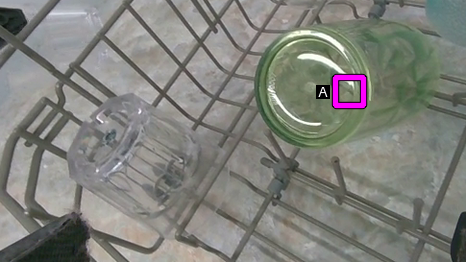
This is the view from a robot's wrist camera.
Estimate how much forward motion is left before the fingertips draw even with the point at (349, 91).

0.092 metres.

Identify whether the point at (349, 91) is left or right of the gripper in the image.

Right.

